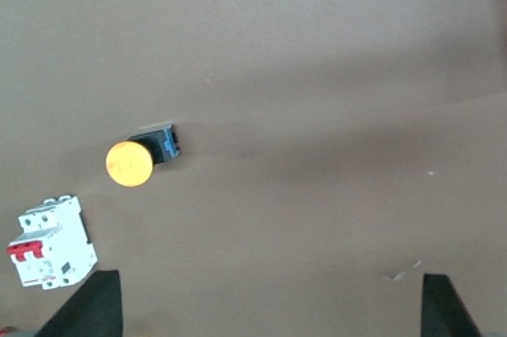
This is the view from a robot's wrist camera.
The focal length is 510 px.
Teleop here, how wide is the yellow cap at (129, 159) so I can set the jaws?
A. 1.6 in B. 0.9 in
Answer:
A
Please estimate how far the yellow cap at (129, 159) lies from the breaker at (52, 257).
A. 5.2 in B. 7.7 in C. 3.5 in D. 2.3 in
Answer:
A
